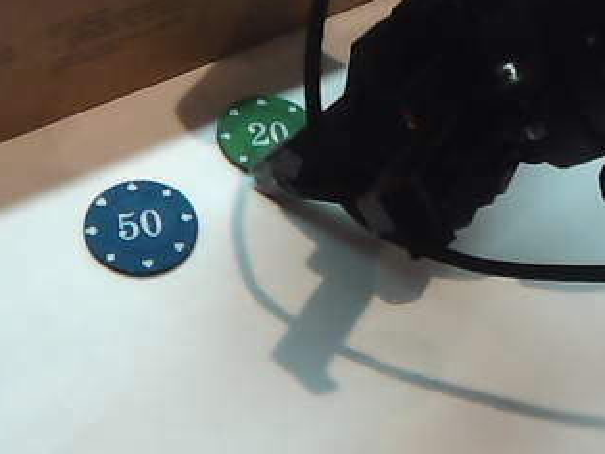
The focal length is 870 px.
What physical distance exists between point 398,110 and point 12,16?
4.93 inches

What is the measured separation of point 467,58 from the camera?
22.6 centimetres

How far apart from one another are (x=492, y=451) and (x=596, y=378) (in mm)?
46

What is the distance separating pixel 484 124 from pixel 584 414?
0.106 meters

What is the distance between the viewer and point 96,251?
0.921 feet

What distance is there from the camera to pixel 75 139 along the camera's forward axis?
12.15 inches

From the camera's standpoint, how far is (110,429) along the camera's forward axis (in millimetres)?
249

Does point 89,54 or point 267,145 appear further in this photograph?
point 267,145

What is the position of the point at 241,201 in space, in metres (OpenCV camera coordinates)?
(-0.022, -0.009, 0.304)

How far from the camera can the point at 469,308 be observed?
29.2 cm

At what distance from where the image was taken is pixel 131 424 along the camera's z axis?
0.251 meters

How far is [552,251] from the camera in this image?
311 millimetres

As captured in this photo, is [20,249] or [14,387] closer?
[14,387]

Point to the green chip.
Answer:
(264, 131)

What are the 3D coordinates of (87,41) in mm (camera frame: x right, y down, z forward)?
(-74, -64, 293)

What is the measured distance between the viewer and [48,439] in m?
0.244

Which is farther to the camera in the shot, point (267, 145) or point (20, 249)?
point (267, 145)

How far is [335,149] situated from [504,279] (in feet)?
0.254
